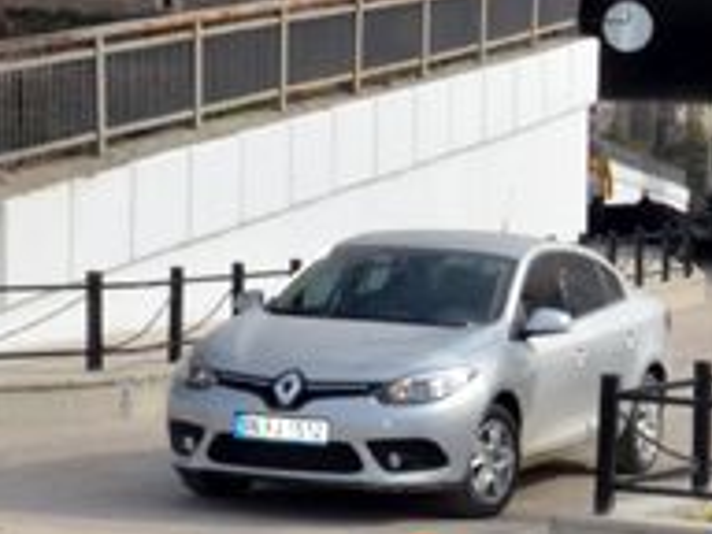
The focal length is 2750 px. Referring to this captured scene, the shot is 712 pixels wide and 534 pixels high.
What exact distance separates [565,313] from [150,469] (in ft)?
10.2

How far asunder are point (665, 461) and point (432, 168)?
13457 millimetres

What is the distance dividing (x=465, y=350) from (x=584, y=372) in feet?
5.20

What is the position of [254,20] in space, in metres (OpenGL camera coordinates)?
(-1.05, 2.56, -28.63)

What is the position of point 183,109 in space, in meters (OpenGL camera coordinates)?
(-1.70, 1.56, -27.35)

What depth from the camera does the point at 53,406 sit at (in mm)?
20536

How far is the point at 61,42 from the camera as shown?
26007 millimetres

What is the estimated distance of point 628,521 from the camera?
14143 millimetres

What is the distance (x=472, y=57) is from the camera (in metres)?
33.5

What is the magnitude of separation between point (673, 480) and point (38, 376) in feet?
21.6

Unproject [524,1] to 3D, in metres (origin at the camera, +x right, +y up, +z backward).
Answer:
(2.14, 3.36, -34.86)

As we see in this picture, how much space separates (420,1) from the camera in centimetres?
3192

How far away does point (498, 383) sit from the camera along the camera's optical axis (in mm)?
16065

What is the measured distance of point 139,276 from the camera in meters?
25.7

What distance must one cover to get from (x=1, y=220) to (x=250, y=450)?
8723 millimetres

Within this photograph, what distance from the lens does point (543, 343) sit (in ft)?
55.0

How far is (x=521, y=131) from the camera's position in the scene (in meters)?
33.9

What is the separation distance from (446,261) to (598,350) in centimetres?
121
